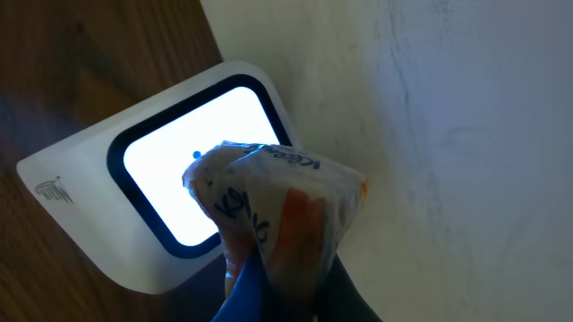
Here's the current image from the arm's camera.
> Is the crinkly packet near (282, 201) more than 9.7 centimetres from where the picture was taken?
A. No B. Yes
A
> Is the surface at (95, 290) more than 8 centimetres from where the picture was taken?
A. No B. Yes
B
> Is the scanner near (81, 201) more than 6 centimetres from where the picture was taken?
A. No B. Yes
B
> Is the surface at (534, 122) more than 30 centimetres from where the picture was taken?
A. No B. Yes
A
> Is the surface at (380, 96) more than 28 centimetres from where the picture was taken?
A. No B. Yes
A
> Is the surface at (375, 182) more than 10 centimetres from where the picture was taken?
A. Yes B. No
A
